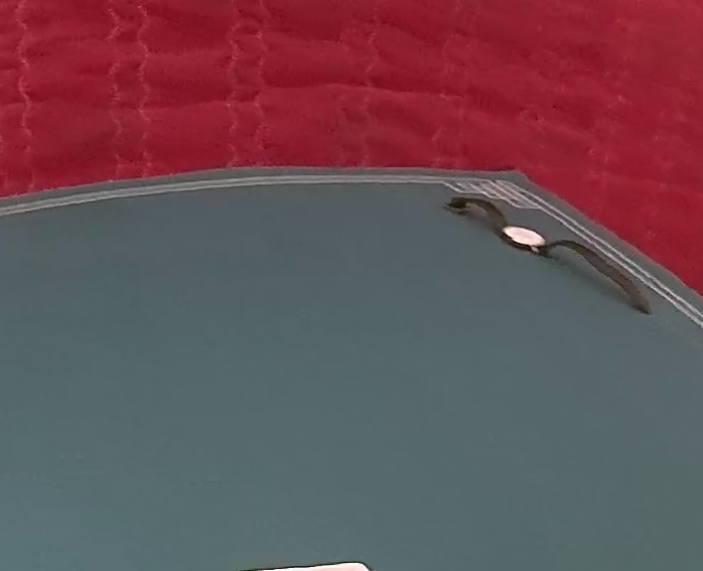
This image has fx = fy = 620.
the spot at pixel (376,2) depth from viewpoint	526 millimeters.
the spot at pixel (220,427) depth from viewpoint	231 millimeters.
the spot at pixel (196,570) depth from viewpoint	168 millimeters.
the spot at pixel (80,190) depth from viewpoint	473 millimeters.
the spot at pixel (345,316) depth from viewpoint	318 millimeters.
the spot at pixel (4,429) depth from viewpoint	215 millimeters.
